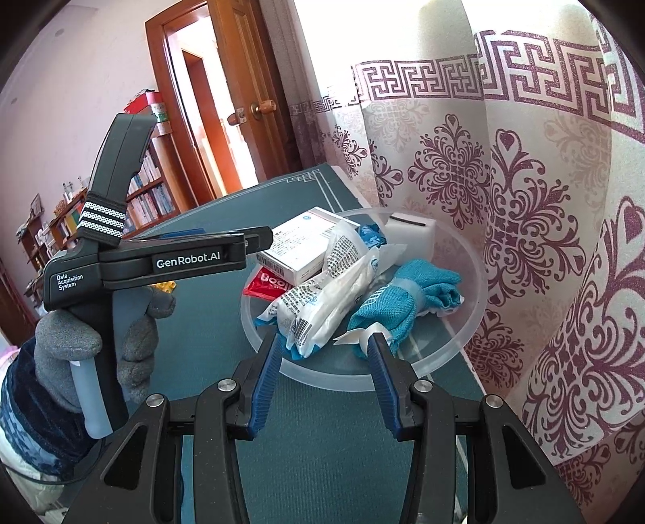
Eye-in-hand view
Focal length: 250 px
Operator: When you look at this picture and think about how far things are from the camera, which would you say is nearer, the spot at pixel <111, 286> or the spot at pixel <442, 280>? Return JSON.
Robot: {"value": "spot at pixel <111, 286>"}
Operator: How much farther than the spot at pixel <419, 321> is the spot at pixel <310, 180> from the camera, in centimeters? A rough figure will do. Return JSON.
Robot: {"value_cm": 34}
Operator: Is the camera closer to the spot at pixel <225, 256> than to the spot at pixel <300, 269>? Return JSON.
Robot: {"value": true}
Operator: At what distance from the camera does the spot at pixel <271, 296> appear, in centimeters? A rough figure will do. Return JSON.
Robot: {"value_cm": 23}
Operator: I'm wondering how far the spot at pixel <300, 269> is from the spot at pixel <310, 180>. (in centimeters) A rough figure will do. Return JSON.
Robot: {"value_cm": 39}
Operator: Any idea how far the spot at pixel <419, 321> is from the spot at pixel <271, 296>, in centimeters? A rough figure will do. Return JSON.
Robot: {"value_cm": 13}
